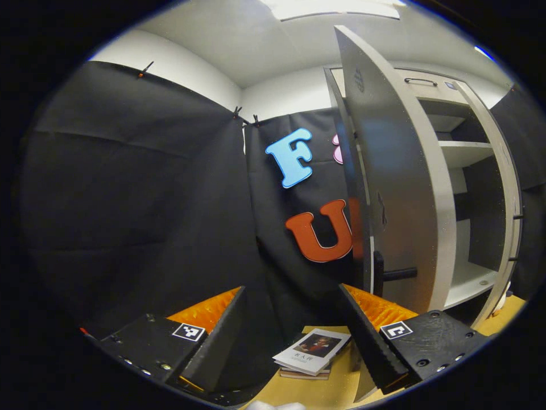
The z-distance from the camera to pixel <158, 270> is 507 mm.
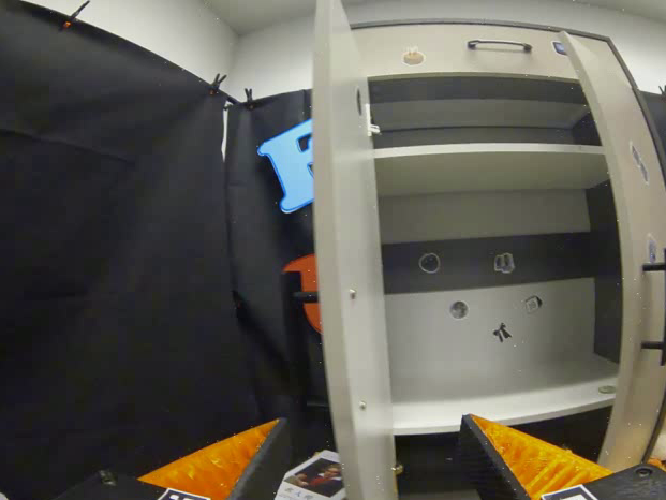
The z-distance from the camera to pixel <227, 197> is 1119 mm.
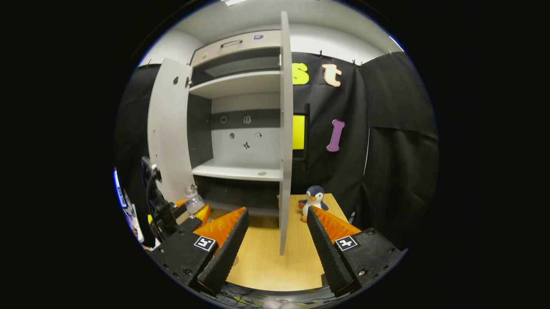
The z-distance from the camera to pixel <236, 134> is 695 mm.
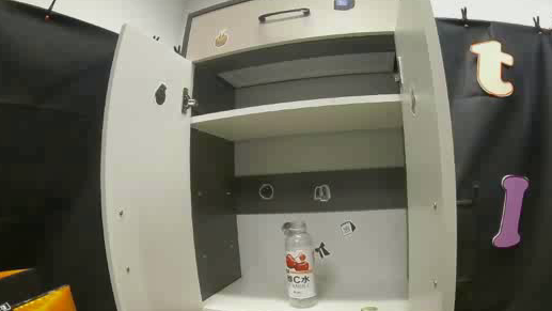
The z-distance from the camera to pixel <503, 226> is 857 mm.
